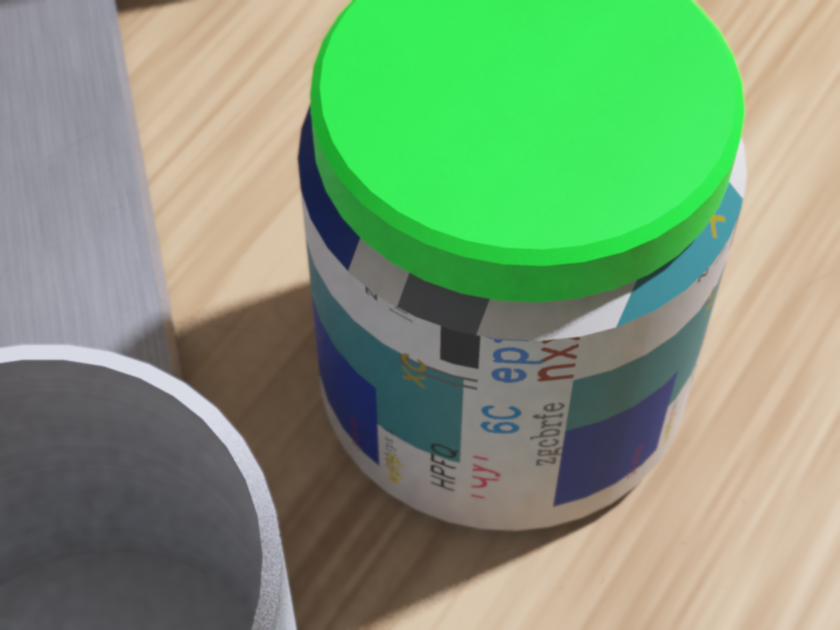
<question>Is the jar at pixel <516, 243> further back in the scene than point <311, 488>?
[1] No
[2] Yes</question>
<answer>[1] No</answer>
<question>How far is point <422, 137> located from the jar at pixel <516, 243>?
[1] 1.8 in
[2] 0.7 in
[3] 1.1 in</question>
<answer>[3] 1.1 in</answer>
<question>If I drew a straight line from point <676, 372> to point <687, 161>, how long would it be?
[1] 2.2 in
[2] 3.5 in</question>
<answer>[1] 2.2 in</answer>
<question>Of point <422, 137> and point <337, 613>, is the latter farther from the camera?
[1] Yes
[2] No</question>
<answer>[1] Yes</answer>
